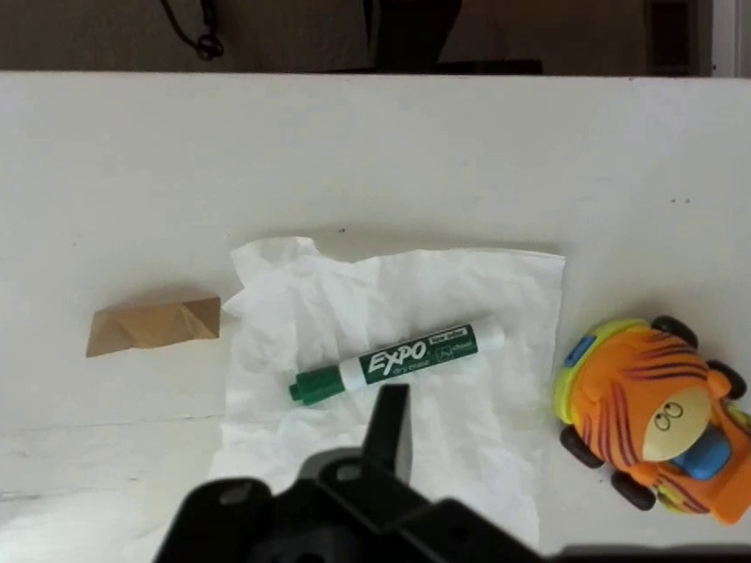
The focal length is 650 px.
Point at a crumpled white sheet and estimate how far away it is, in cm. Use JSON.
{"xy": [506, 290], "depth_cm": 36.6}
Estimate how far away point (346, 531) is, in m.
0.11
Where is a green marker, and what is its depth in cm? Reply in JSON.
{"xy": [398, 363], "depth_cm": 34.7}
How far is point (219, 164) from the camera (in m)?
0.34
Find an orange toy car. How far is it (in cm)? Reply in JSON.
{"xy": [639, 396], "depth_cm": 33.1}
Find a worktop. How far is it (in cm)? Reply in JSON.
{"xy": [428, 158], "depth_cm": 35.7}
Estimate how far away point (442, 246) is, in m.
0.36
